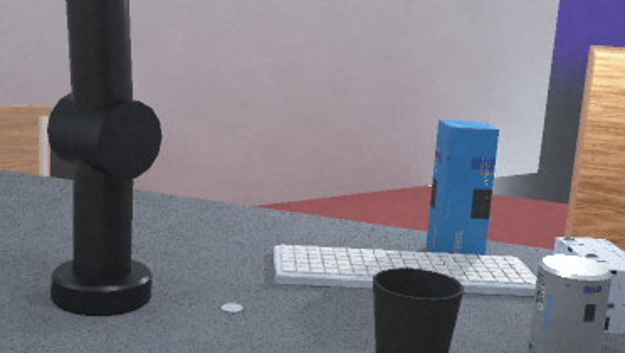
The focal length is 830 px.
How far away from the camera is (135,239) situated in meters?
1.22

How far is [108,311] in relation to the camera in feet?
3.06

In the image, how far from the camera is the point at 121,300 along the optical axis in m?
0.94

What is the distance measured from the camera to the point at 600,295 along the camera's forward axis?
85.6 cm

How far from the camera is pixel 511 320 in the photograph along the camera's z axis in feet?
3.33

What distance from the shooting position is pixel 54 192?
4.767ft

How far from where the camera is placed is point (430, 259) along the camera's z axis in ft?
3.84

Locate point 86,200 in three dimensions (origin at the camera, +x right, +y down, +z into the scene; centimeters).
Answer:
(-25.5, 2.7, 92.7)

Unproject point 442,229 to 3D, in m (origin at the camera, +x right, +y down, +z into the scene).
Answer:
(0.189, 0.077, 1.213)

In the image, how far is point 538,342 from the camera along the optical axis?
0.88m

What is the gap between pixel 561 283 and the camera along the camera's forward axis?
85.5 centimetres
